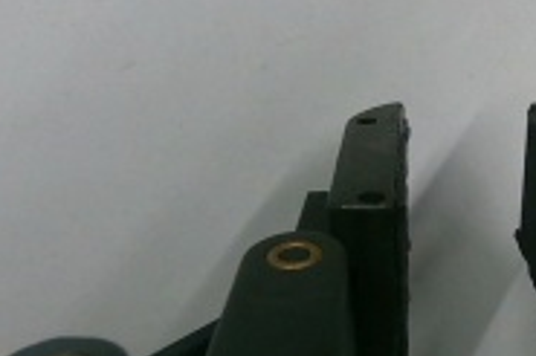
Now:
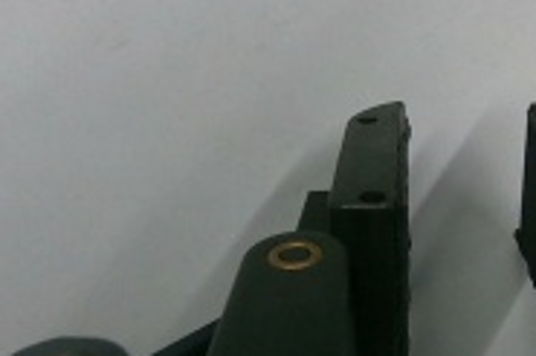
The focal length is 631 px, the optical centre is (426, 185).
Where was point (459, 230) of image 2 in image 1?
[457, 236]
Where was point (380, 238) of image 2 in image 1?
on the gripper
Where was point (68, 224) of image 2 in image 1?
[79, 233]
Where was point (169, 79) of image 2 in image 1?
[177, 94]
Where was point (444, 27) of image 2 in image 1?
[441, 43]
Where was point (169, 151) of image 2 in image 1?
[176, 163]
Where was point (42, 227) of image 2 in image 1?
[53, 236]
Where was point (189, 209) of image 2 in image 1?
[196, 218]
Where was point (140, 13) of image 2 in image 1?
[149, 32]
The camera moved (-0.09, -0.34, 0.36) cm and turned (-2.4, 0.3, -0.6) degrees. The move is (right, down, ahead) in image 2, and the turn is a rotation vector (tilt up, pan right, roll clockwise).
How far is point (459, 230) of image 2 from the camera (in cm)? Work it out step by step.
Same point in image 1: (457, 236)
Lens distortion: small
Without the rotation = (457, 236) rotated by (2.4, -0.3, 0.6) degrees = (453, 210)
Parallax in y = 210 - 230 = -20 px
Pixels from centre = 210 - 185 = 25 px
Depth = (focal length · move down - pixels from centre · move ahead) / parallax = (631 · (-0.34) - 25 · 0.36) / (-20) = (-214.54 - 9) / (-20) = -223.54 / (-20) = 11.2 cm
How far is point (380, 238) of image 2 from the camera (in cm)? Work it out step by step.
Same point in image 1: it moves with the camera, so can't triangulate
Depth by eye ≈ 7.8 cm
